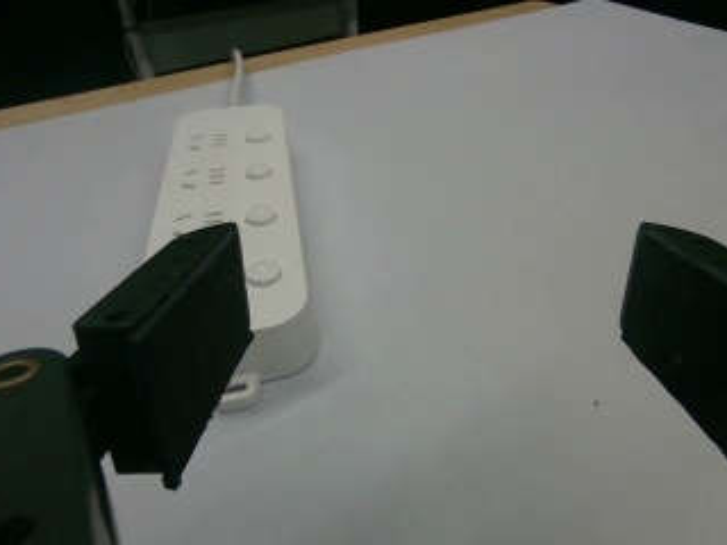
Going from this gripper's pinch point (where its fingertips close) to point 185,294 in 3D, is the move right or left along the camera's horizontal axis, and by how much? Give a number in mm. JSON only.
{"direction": "left", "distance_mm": 41}

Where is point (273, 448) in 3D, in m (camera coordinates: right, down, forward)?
(-0.033, 0.065, 0.185)

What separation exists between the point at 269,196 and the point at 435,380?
12.8cm

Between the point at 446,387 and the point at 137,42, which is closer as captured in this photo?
the point at 446,387

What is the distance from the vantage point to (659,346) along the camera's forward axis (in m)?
0.089

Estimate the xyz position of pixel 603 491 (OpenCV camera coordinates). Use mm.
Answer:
(84, 77, 166)

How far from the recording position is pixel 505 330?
225mm

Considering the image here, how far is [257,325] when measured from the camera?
0.191m

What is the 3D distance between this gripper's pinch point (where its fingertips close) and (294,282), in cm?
11.1

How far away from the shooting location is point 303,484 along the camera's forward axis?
173mm

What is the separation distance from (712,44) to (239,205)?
640 millimetres

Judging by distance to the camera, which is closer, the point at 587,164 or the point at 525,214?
the point at 525,214

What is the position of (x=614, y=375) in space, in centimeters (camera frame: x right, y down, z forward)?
(10.8, 4.4, 20.3)

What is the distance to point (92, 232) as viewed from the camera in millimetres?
290

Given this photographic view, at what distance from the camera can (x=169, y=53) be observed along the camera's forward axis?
162.1cm

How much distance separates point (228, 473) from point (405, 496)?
0.207 feet

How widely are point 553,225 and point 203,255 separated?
0.244 meters

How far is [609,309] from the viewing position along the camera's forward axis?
0.765ft

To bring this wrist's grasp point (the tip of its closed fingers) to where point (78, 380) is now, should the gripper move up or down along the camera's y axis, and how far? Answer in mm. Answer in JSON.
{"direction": "down", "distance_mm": 20}

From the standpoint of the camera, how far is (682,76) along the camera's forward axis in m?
0.487

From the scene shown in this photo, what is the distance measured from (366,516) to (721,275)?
133mm

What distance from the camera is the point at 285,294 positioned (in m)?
0.204

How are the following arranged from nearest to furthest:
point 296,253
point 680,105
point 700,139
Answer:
point 296,253
point 700,139
point 680,105

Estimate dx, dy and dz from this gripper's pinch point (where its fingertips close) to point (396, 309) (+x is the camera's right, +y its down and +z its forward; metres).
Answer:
(0.003, 0.023, 0.131)

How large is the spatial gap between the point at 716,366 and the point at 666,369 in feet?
0.038

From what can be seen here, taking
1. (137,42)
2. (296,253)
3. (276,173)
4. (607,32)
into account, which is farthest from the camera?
(137,42)

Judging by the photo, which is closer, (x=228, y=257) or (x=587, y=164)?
(x=228, y=257)
